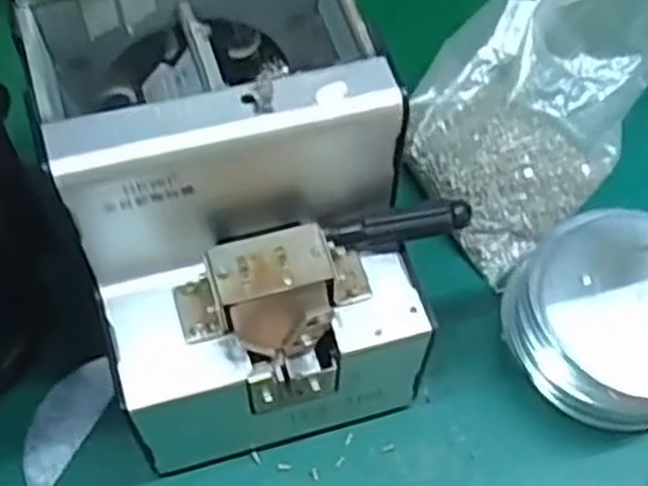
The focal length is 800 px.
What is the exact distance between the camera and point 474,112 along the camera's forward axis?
0.449 meters

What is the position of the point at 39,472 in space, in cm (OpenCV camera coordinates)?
(-12.8, 10.4, 35.4)

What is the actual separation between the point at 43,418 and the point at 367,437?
0.496 feet

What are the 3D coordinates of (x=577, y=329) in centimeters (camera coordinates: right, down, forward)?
(11.3, 3.9, 35.1)

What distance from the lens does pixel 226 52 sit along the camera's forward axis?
0.367 m

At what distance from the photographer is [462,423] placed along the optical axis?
1.227 feet

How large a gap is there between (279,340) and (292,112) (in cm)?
8.4

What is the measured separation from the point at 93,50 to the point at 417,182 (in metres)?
0.184

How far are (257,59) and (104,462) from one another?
19.6 centimetres

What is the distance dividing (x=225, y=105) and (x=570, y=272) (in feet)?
0.580

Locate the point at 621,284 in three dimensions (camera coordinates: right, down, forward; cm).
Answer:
(13.6, 2.0, 36.5)

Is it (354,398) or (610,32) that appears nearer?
(354,398)

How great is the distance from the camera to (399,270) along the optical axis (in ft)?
1.077

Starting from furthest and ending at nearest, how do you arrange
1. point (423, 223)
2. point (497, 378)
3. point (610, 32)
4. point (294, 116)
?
point (610, 32), point (497, 378), point (423, 223), point (294, 116)

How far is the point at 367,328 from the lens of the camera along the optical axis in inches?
12.35

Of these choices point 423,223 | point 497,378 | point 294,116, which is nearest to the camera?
point 294,116

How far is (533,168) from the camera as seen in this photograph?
17.12 inches

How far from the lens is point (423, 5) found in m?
0.634

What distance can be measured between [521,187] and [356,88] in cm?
16.7

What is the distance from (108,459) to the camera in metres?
0.361

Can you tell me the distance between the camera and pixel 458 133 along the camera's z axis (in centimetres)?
44.7

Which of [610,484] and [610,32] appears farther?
[610,32]
